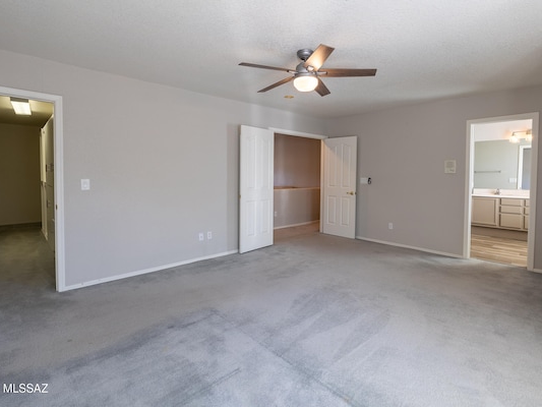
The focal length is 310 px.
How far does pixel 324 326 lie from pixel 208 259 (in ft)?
8.31

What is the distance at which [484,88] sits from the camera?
13.3ft

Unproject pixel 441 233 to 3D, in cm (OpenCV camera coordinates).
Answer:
(280, 49, 490)

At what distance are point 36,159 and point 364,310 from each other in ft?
28.6

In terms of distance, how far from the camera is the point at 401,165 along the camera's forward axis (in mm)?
5395

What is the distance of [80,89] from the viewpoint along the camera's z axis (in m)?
3.58

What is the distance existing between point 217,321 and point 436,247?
3.92m

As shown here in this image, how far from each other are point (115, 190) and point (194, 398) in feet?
9.29

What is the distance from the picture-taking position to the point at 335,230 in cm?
649

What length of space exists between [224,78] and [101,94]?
4.67ft

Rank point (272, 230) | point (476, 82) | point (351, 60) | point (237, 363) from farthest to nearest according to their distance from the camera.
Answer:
point (272, 230), point (476, 82), point (351, 60), point (237, 363)

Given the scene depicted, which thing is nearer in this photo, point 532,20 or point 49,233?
point 532,20

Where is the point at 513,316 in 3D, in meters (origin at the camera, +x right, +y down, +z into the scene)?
(2.21, 1.03, 2.68)

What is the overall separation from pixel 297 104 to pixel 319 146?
374 cm

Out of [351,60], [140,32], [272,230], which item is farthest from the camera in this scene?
[272,230]

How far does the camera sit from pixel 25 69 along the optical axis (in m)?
3.28

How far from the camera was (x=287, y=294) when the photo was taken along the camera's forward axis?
3.31 m

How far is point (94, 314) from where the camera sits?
294 centimetres

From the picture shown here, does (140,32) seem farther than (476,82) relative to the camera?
No

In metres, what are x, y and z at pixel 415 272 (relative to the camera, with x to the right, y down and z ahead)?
(1.92, 0.91, 4.00)

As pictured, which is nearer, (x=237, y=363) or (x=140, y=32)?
(x=237, y=363)

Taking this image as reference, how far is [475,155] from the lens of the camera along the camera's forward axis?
7.26 meters

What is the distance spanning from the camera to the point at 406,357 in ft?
7.01
